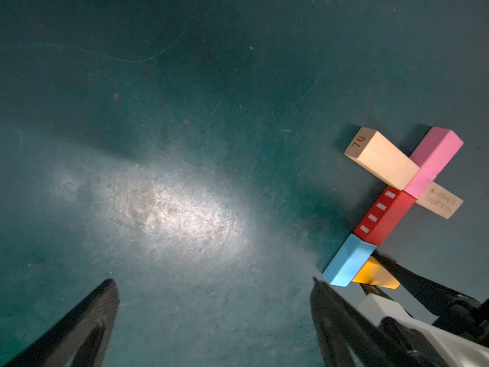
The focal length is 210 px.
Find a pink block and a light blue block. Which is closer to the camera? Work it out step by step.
Pink block: at (441, 143), depth ≈ 17.8 cm
Light blue block: at (355, 250), depth ≈ 20.9 cm
Compare the depths: 17.8 < 20.9
Closer to the camera: pink block
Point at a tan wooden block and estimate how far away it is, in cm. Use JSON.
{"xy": [372, 150], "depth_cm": 16.3}
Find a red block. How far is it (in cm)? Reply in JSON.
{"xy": [394, 203], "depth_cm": 19.4}
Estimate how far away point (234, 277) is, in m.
0.200
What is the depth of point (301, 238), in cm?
20.1
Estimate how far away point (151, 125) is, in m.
0.130
